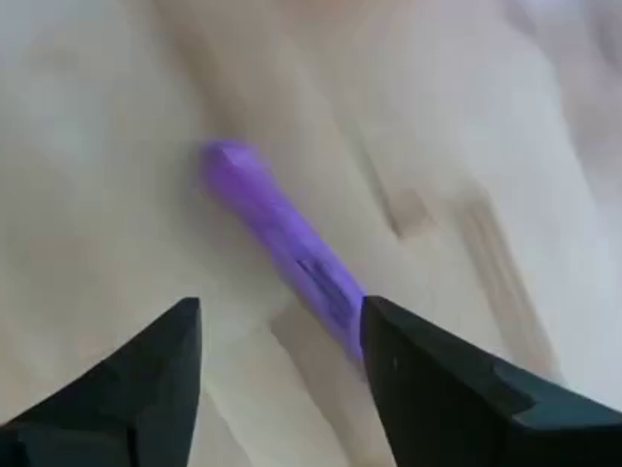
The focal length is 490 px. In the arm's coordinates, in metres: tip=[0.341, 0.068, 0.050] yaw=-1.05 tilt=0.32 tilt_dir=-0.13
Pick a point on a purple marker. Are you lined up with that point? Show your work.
Purple marker: at (283, 250)
Where the gripper would land: (237, 271)
Error right in the picture ≈ 0.017 m
Error up in the picture ≈ 0.008 m
Picture right, in the arm's axes = (cos(yaw), sin(yaw)) = (cos(-1.05), sin(-1.05)) = (0.498, -0.867)
Picture up, in the arm's axes = (-sin(yaw), cos(yaw)) = (0.867, 0.498)
Move = error right · picture right + error up · picture up = 0.017 · (0.498, -0.867) + 0.008 · (0.867, 0.498) = (0.015, -0.011) m
Target = tip + move = (0.341, 0.068) + (0.015, -0.011) = (0.356, 0.057) m
Length of the move = √(0.015² + (-0.011)²) = 0.019 m
Lined up (within 0.02 m)? 0.019 < 0.02, so yes
